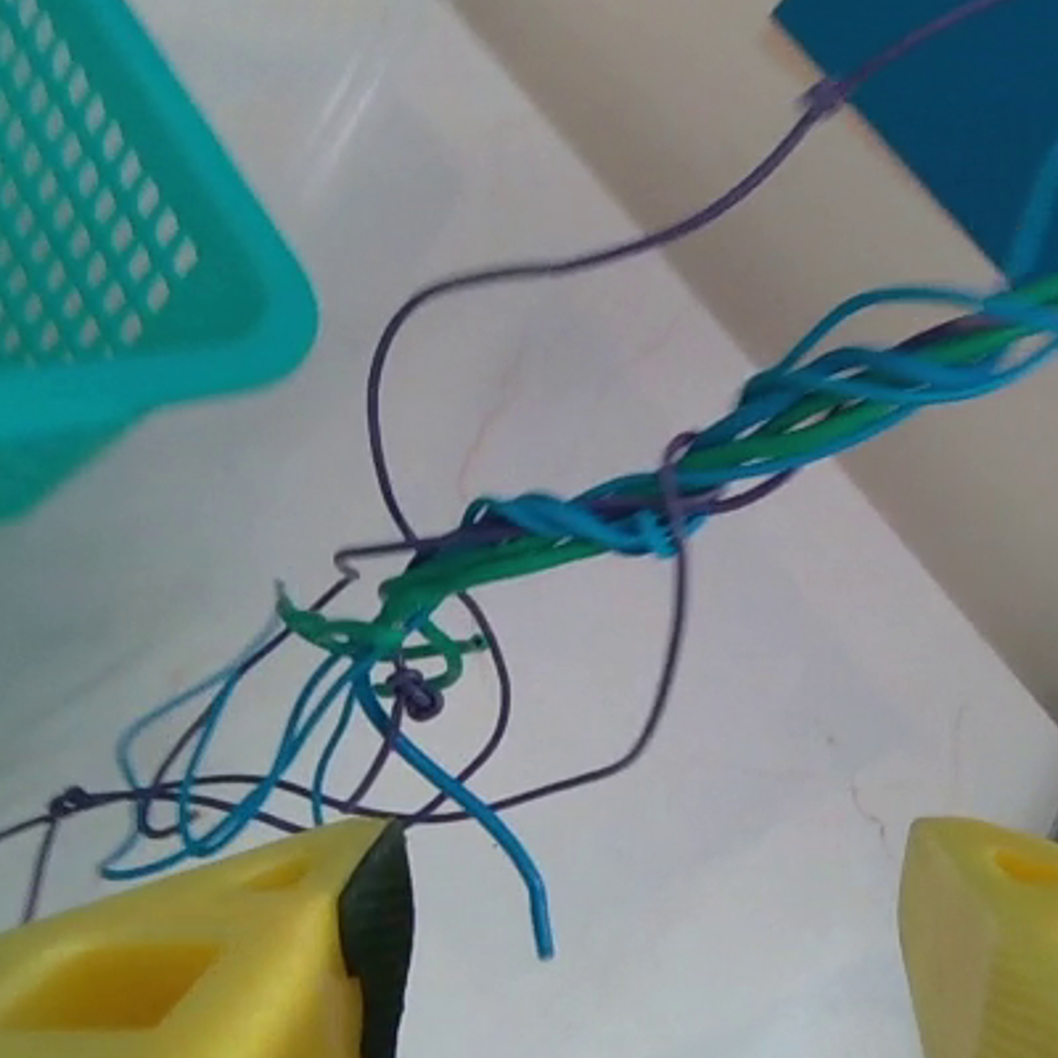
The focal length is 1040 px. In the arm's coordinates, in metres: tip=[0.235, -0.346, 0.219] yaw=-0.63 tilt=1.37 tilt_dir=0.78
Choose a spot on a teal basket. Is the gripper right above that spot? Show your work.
Teal basket: pixel (33, 252)
Going straight down, the gripper lands: below the image
Error right in the image ~ -0.110 m
Error up in the image ~ 0.218 m
Image right, in the arm's axes = (cos(yaw), sin(yaw)) = (cos(-0.63), sin(-0.63)) = (0.808, -0.589)
Image up, in the arm's axes = (-sin(yaw), cos(yaw)) = (0.589, 0.808)
Move = error right * image right + error up * image up = -0.110 * (0.808, -0.589) + 0.218 * (0.589, 0.808) = (0.040, 0.241) m
Target = tip + move = (0.235, -0.346) + (0.040, 0.241) = (0.275, -0.105) m
Distance to move = sqrt(0.040**2 + 0.241**2) = 0.244 m
Lined up (within 0.02 m)? 0.244 >= 0.02, so no
